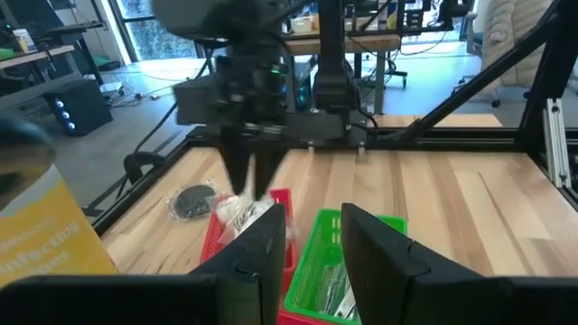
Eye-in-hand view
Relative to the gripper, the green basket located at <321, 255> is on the right.
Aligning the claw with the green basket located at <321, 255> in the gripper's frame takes 30 mm to the right and 189 mm down.
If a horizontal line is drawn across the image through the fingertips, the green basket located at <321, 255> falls below it.
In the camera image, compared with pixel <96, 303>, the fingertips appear higher.
